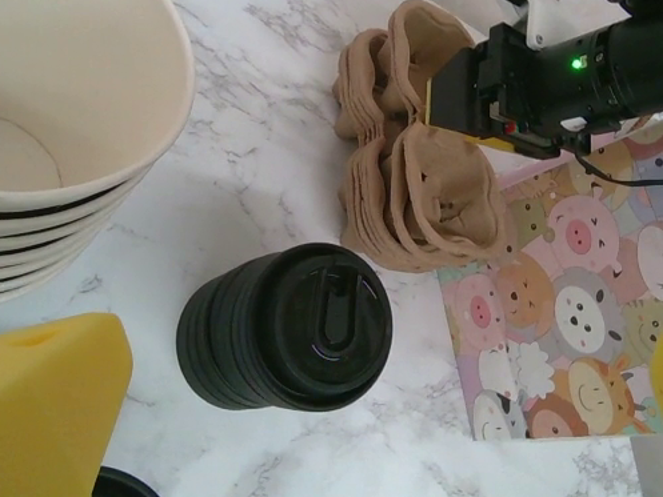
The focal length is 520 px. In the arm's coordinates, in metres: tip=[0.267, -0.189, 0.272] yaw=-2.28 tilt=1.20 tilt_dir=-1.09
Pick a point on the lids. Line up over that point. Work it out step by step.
Lids: pixel (286, 325)
Going straight down, the gripper lands at: (35, 426)
Offset right in the image ≈ 0.073 m
Offset up in the image ≈ 0.045 m
Image right, in the arm's axes = (cos(yaw), sin(yaw)) = (cos(-2.28), sin(-2.28)) = (-0.651, -0.759)
Image up, in the arm's axes = (-sin(yaw), cos(yaw)) = (0.759, -0.651)
Move = offset right × image right + offset up × image up = 0.073 × (-0.651, -0.759) + 0.045 × (0.759, -0.651) = (-0.013, -0.085) m
Goal = tip + move = (0.267, -0.189) + (-0.013, -0.085) = (0.254, -0.274) m
Distance to move = √((-0.013)² + (-0.085)²) = 0.086 m
Lined up already (within 0.02 m)? 0.086 ≥ 0.02, so no
